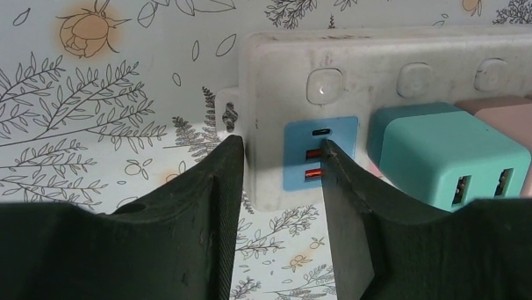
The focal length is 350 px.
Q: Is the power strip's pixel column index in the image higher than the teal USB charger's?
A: no
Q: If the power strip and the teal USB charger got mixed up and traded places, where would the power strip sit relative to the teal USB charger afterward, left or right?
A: right
